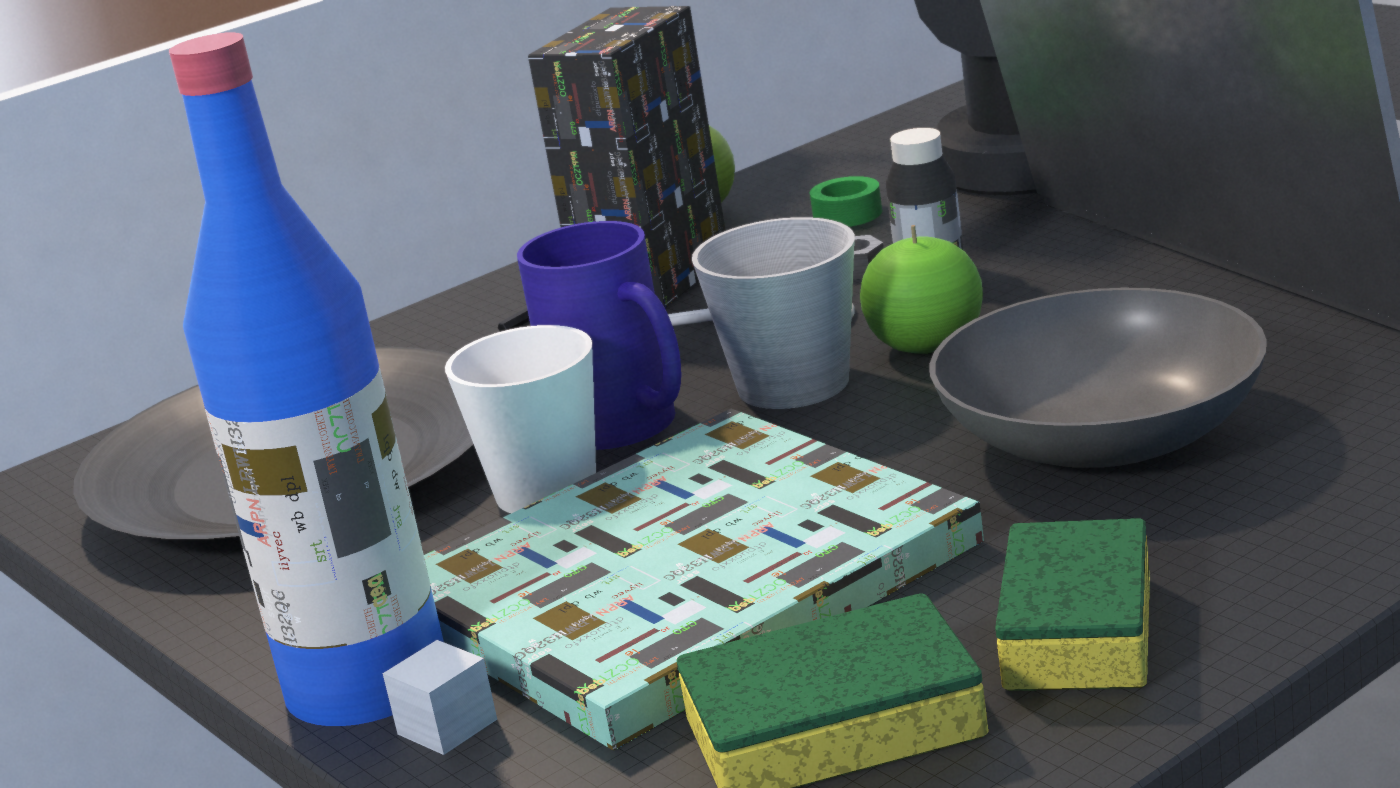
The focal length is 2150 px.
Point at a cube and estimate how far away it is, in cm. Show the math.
Pixel: (440, 696)
Opposite edges: (396, 724), (485, 669)
Size in pixels = √((485 - 396)² + (724 - 669)²) = 105 px
Real size ≈ 4.7 cm
Depth = focal length × real size / size in pixels = 2150 × 4.7 / 105 = 96.2 cm
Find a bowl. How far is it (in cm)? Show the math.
Pixel: (1099, 374)
Opposite edges: (931, 378), (1256, 378)
Size in pixels = 1256 - 931 = 325 px
Real size ≈ 16.3 cm
Depth = focal length × real size / size in pixels = 2150 × 16.3 / 325 = 107.8 cm
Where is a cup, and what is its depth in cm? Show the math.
Pixel: (783, 312)
Opposite edges: (710, 313), (851, 313)
Size in pixels = 851 - 710 = 141 px
Real size ≈ 7.7 cm
Depth = focal length × real size / size in pixels = 2150 × 7.7 / 141 = 117.4 cm
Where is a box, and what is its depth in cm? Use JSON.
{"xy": [632, 134], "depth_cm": 130.0}
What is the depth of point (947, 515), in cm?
99.6
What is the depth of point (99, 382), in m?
1.59
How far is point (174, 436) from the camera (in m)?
1.25
